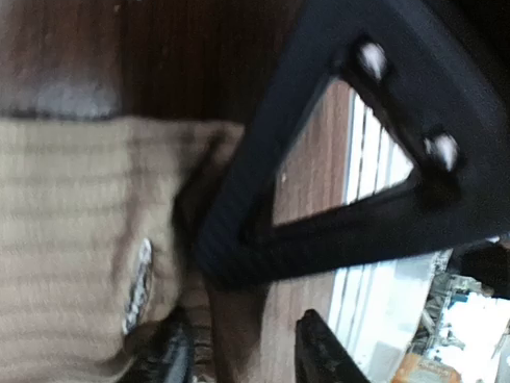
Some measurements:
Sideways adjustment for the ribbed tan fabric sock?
left by 4.2 centimeters
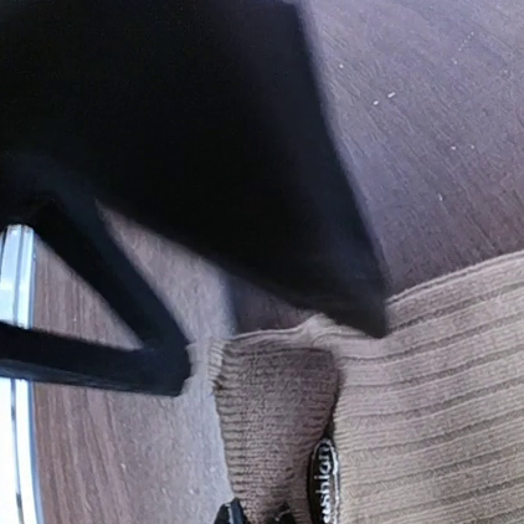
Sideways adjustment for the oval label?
right by 1.5 centimeters
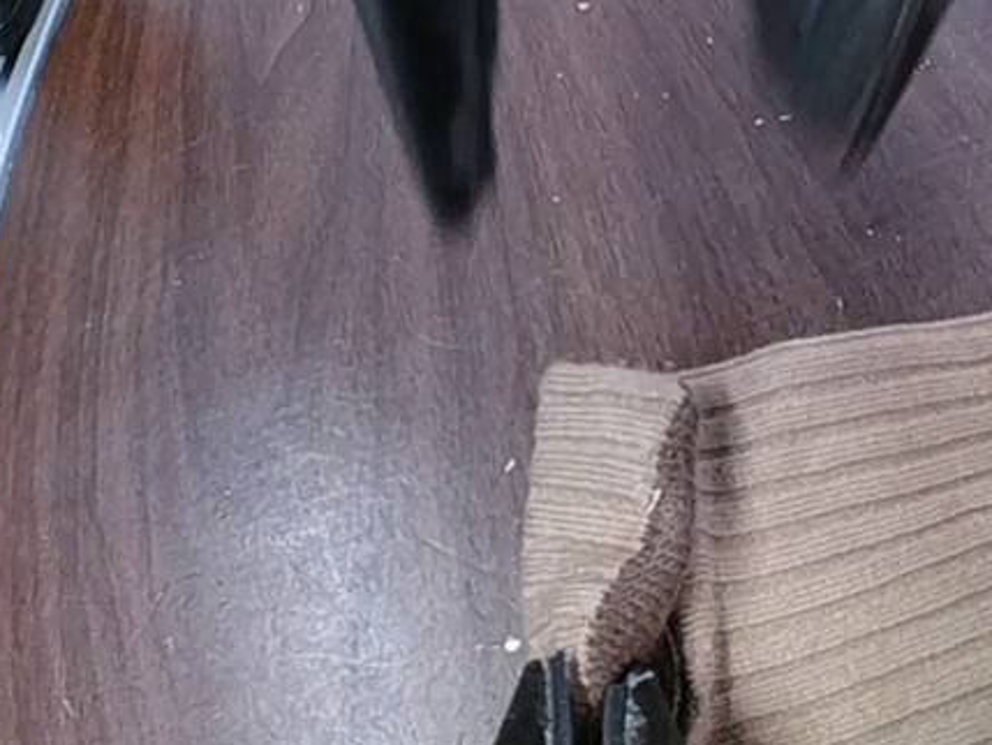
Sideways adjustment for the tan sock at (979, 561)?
right by 5.8 centimeters
